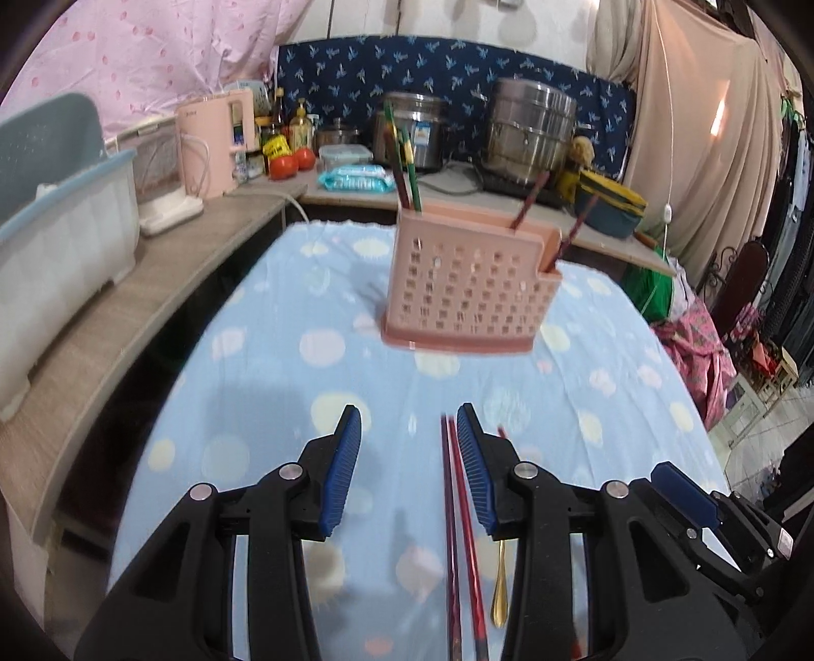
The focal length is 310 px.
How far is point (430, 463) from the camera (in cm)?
24.3
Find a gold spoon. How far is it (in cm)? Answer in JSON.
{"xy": [498, 588], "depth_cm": 16.4}
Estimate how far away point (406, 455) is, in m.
0.246
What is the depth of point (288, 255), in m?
0.450
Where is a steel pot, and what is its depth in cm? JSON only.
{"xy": [532, 118], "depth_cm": 66.3}
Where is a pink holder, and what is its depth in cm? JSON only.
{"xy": [470, 288], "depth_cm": 29.7}
